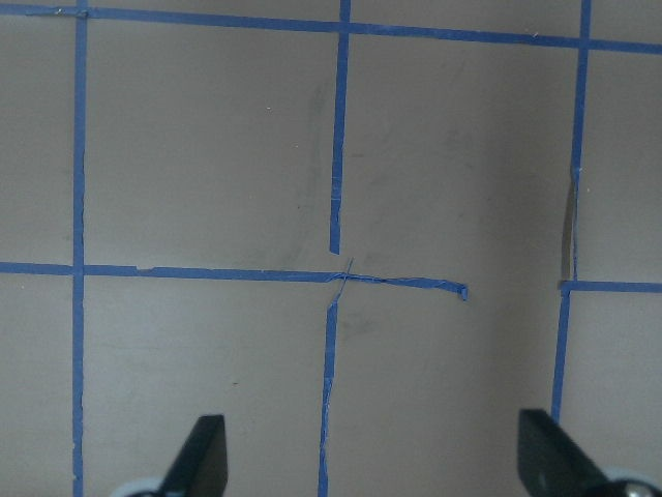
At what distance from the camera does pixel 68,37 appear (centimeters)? roughly 44.5 cm
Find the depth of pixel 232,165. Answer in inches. roughly 18.3 in
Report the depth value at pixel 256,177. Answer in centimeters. roughly 46.7 cm
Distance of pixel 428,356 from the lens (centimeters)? roughly 49.3 cm
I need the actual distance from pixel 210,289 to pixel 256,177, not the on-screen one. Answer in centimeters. roughly 11.9 cm
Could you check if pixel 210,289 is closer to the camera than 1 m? yes
